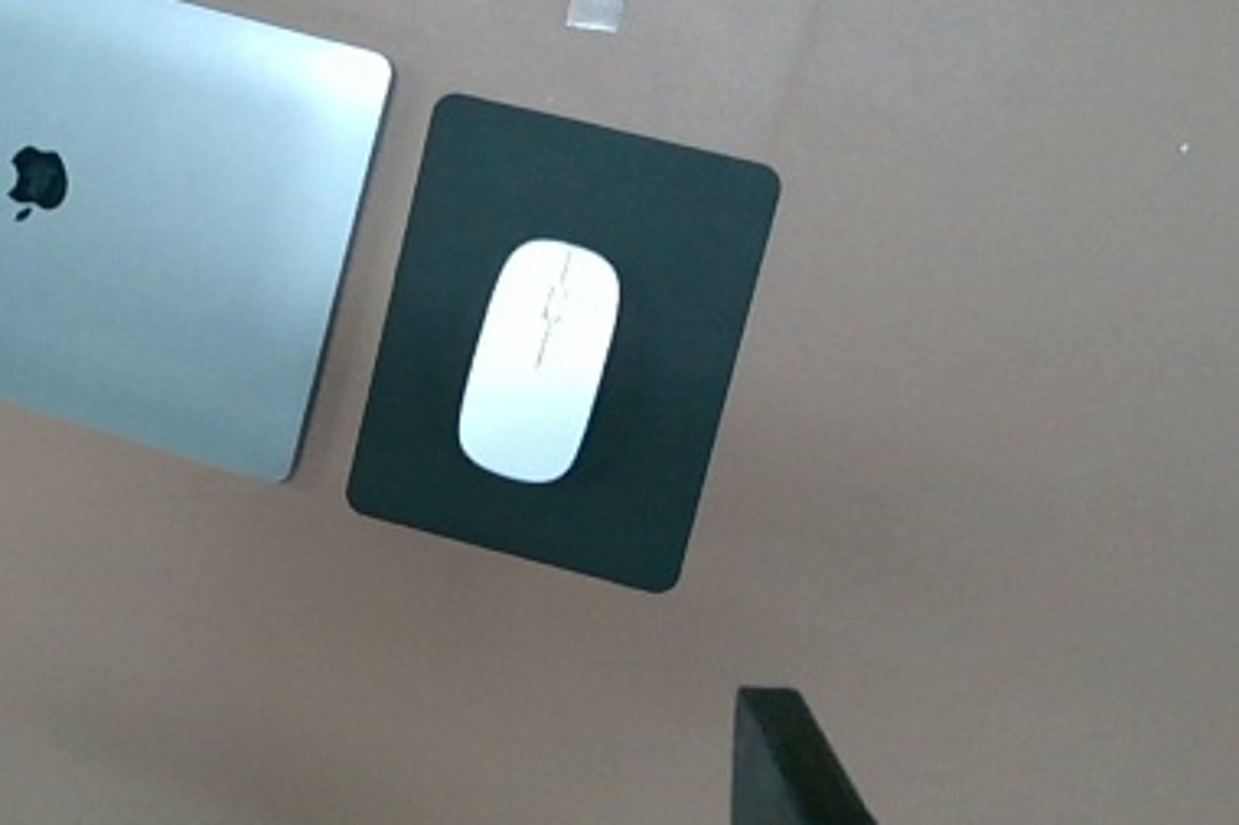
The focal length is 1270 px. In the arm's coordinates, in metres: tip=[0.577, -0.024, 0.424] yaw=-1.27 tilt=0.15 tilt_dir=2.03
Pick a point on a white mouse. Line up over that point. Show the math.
White mouse: at (546, 337)
Where the gripper would land: (556, 269)
Error right in the image ~ -0.005 m
Error up in the image ~ -0.032 m
Image right, in the arm's axes = (cos(yaw), sin(yaw)) = (cos(-1.27), sin(-1.27)) = (0.296, -0.955)
Image up, in the arm's axes = (-sin(yaw), cos(yaw)) = (0.955, 0.296)
Move = error right * image right + error up * image up = -0.005 * (0.296, -0.955) + (-0.032) * (0.955, 0.296) = (-0.032, -0.005) m
New position = tip + move = (0.577, -0.024) + (-0.032, -0.005) = (0.545, -0.029) m
Distance to move = sqrt((-0.032)**2 + (-0.005)**2) = 0.032 m
Lined up before the move (within 0.02 m)? 0.032 >= 0.02, so no
